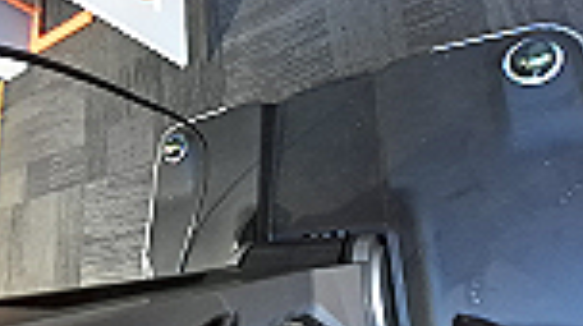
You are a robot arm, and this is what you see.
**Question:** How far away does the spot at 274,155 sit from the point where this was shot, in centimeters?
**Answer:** 55 cm.

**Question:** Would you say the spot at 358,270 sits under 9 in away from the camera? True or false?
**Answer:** False.

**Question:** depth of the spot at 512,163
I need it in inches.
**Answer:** 15 in.

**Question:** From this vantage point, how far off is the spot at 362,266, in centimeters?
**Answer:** 32 cm.

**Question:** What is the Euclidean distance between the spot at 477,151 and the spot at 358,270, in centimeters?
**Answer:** 21 cm.

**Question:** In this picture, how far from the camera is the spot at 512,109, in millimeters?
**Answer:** 389 mm.

